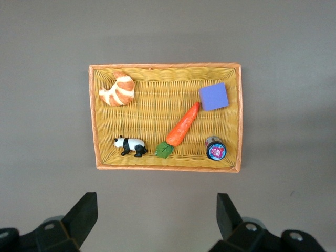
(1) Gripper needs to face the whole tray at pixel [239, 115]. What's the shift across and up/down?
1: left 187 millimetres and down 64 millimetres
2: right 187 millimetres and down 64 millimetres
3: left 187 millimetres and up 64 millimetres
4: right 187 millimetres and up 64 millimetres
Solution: 4
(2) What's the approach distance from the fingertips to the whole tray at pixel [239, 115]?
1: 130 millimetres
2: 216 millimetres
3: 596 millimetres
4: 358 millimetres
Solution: 4
